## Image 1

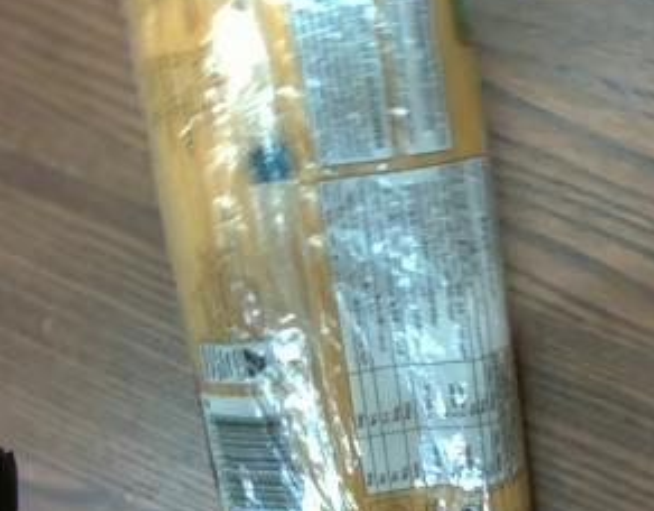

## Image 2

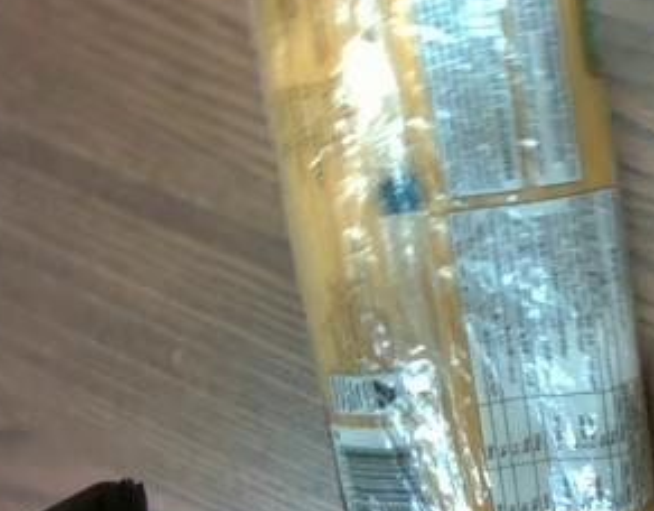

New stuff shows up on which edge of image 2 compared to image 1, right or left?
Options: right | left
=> left
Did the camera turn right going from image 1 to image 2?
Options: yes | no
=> no
